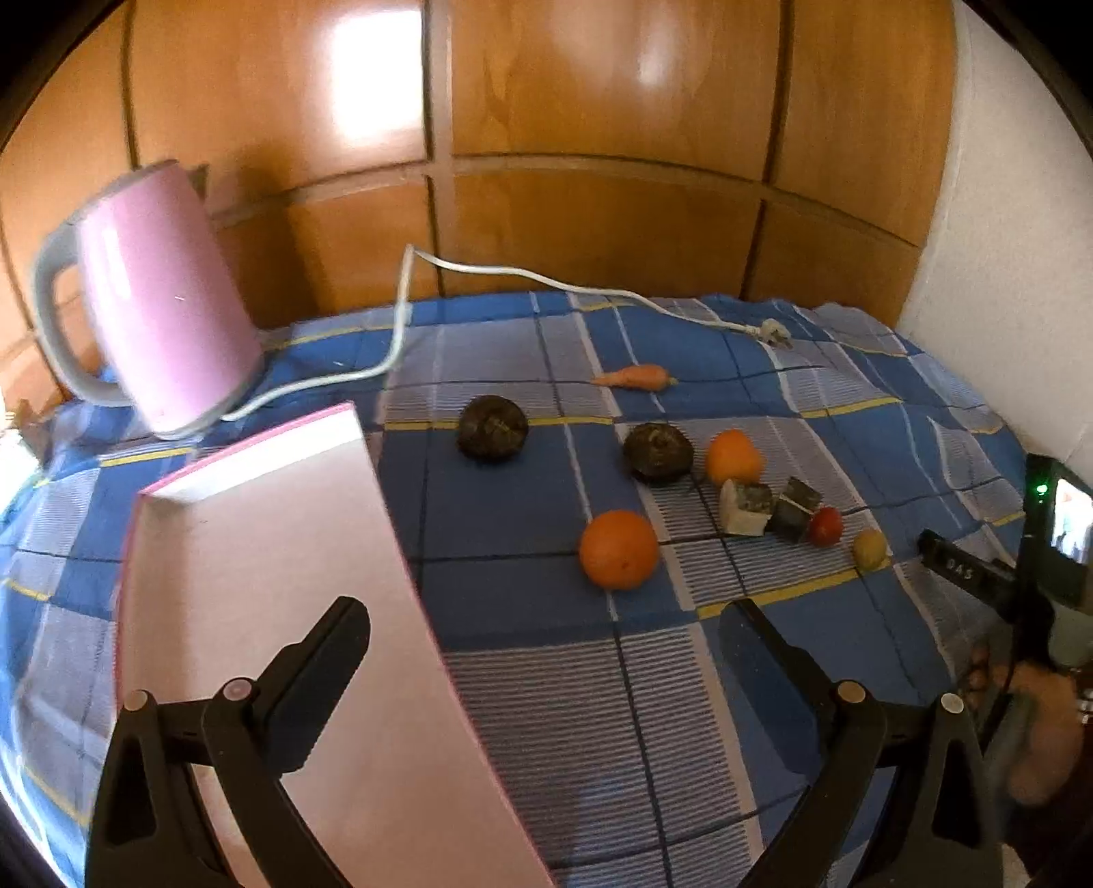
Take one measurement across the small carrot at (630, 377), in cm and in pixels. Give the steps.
Actual span: about 6.0 cm
Endpoints: (596, 377), (671, 377)
Apparent span = 671 - 596 = 75 px
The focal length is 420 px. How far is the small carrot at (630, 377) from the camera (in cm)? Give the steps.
Distance = focal length * actual span / apparent span = 420 * 6.0 / 75 = 33.6 cm
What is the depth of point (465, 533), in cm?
22.6
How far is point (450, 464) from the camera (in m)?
0.26
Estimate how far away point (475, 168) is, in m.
0.34
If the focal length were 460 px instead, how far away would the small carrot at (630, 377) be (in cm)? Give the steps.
Distance = focal length * actual span / apparent span = 460 * 6.0 / 75 = 36.8 cm
